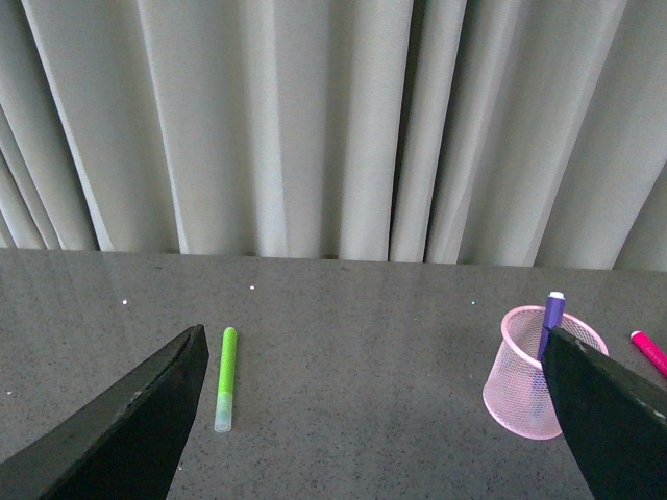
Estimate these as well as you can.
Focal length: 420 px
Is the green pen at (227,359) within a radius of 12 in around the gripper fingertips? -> Nope
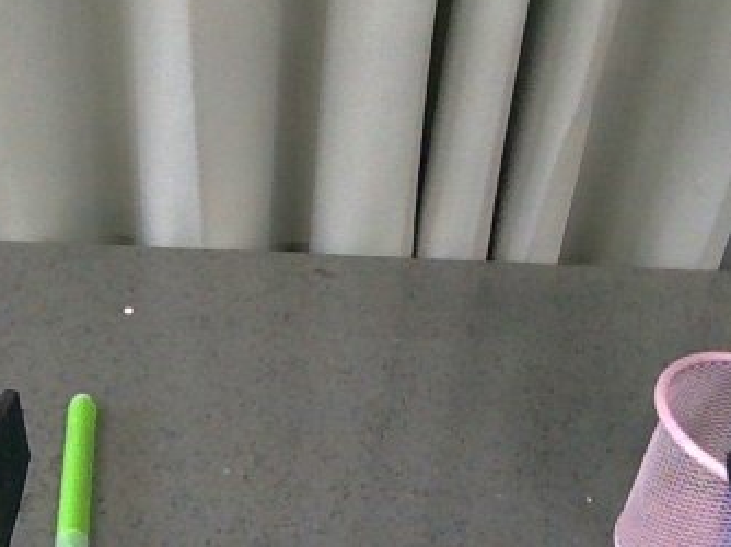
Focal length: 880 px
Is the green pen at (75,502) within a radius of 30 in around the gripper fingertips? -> Yep
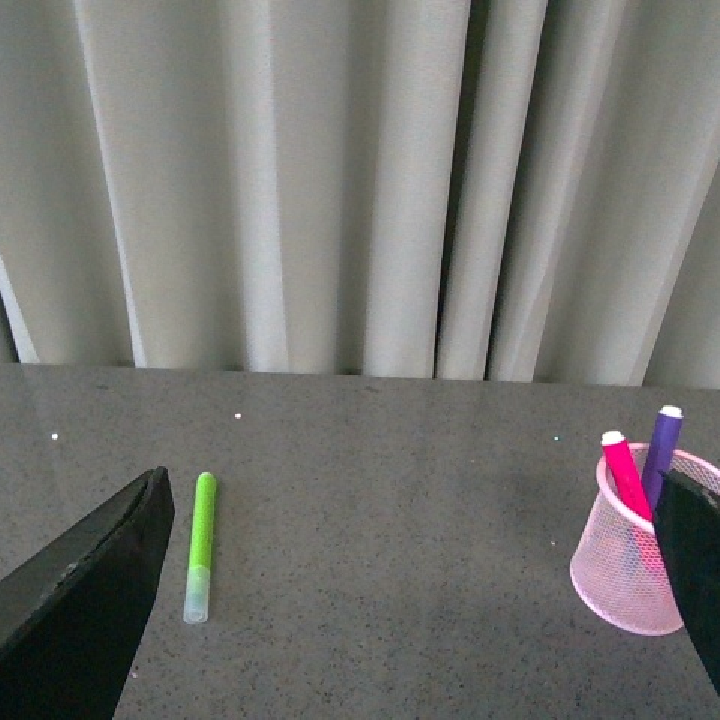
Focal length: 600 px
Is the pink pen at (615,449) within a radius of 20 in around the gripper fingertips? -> Yep
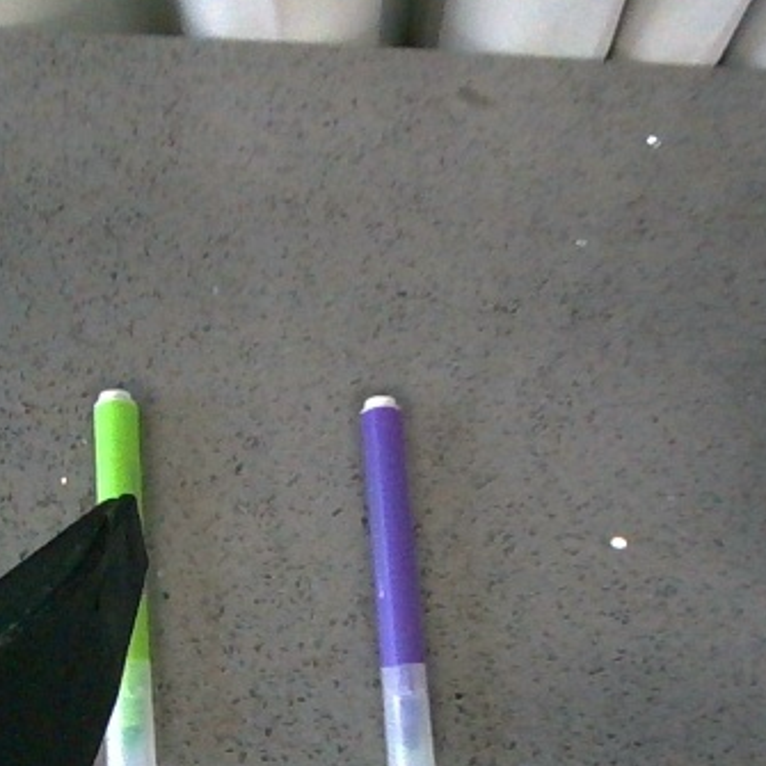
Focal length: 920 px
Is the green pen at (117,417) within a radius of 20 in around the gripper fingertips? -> Yep
